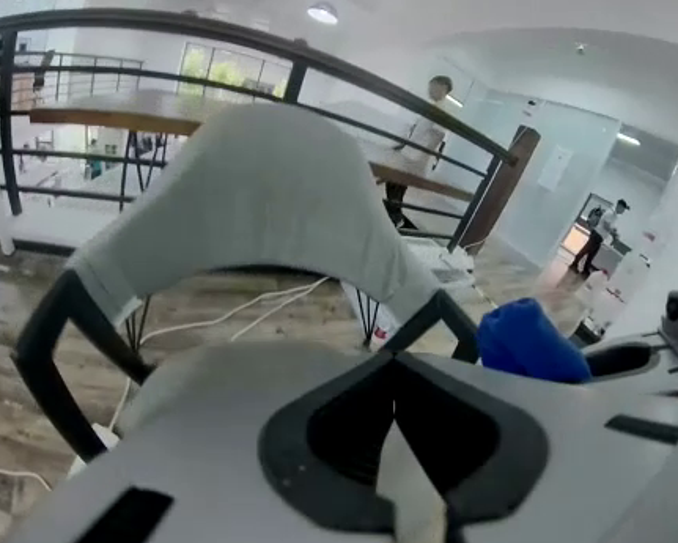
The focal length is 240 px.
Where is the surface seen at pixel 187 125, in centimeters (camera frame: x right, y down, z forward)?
(-23.1, -20.2, 29.0)

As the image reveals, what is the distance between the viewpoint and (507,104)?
269.5 centimetres

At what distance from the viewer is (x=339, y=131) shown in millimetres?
351

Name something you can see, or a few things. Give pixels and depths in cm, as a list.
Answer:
- cloth [527,342]: 11.7 cm

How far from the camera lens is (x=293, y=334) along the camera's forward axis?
97.4 cm

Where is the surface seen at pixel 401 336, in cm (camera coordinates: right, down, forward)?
(11.2, 12.1, 42.4)

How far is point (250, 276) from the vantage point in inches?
45.62

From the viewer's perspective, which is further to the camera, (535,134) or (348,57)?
(348,57)

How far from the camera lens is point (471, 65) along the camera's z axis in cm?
262.8

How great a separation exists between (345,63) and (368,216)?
32.47 inches

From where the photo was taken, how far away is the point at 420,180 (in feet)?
1.55

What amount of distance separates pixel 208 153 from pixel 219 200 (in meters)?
0.07

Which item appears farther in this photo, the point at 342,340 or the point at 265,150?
the point at 342,340

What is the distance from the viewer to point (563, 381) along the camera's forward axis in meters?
0.10

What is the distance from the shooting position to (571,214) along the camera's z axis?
2.11 metres

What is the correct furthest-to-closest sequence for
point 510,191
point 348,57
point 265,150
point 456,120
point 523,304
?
point 348,57, point 510,191, point 456,120, point 265,150, point 523,304

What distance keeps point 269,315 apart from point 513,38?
3051 mm

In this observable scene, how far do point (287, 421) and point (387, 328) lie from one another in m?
0.96
